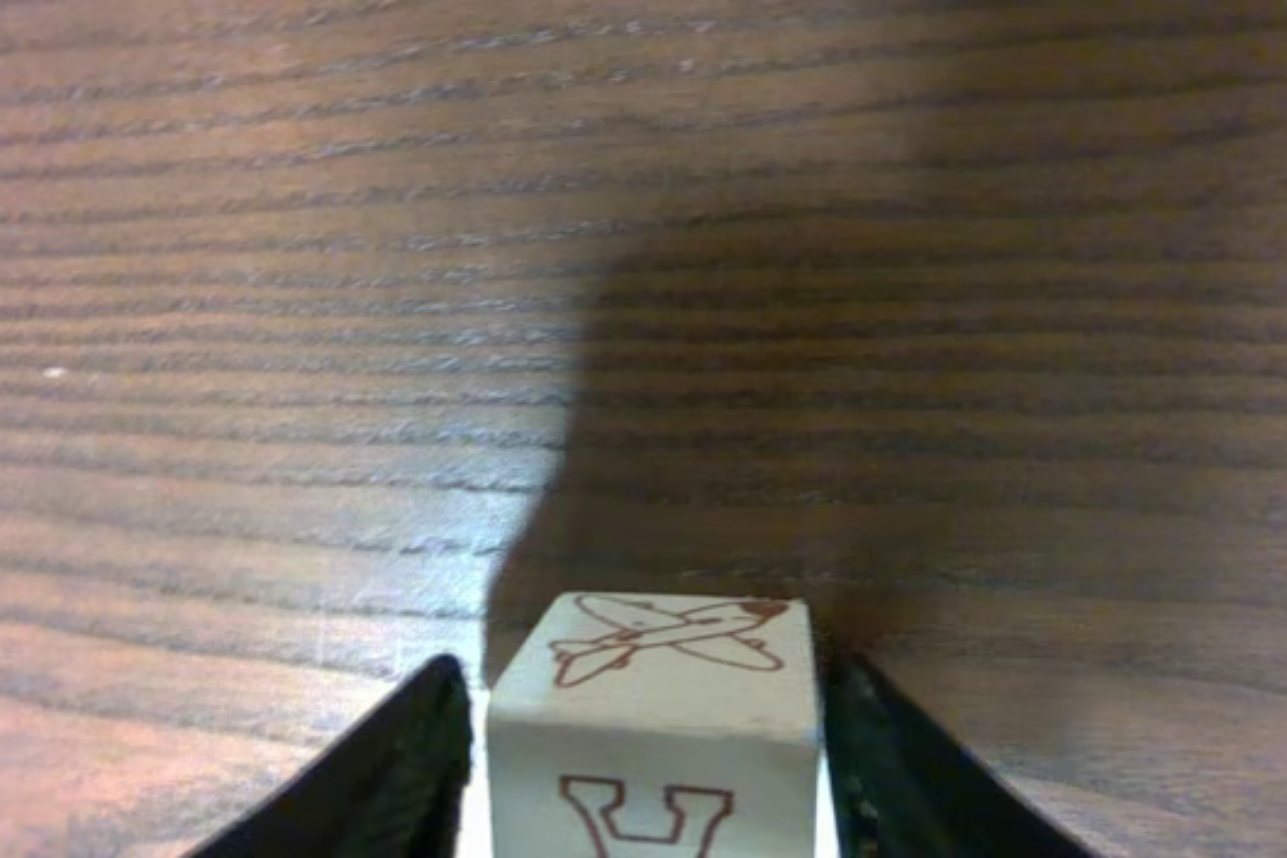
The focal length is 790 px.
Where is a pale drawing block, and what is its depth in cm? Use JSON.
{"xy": [652, 717], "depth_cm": 6.9}
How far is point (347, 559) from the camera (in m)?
0.10
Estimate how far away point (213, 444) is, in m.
0.10
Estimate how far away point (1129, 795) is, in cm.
9.3
